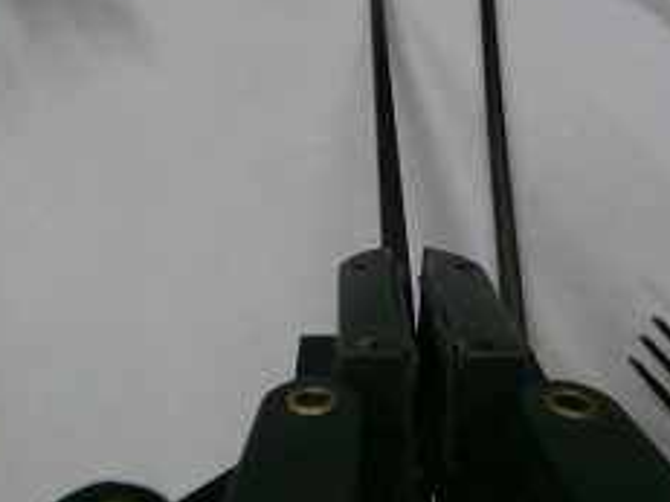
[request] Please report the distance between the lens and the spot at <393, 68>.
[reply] 0.198 m, roughly.
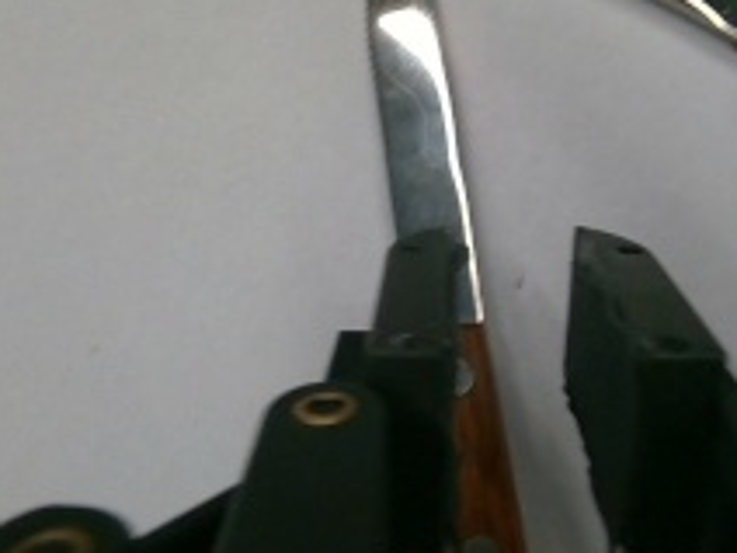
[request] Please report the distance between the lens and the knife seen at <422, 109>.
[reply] 0.150 m, roughly.
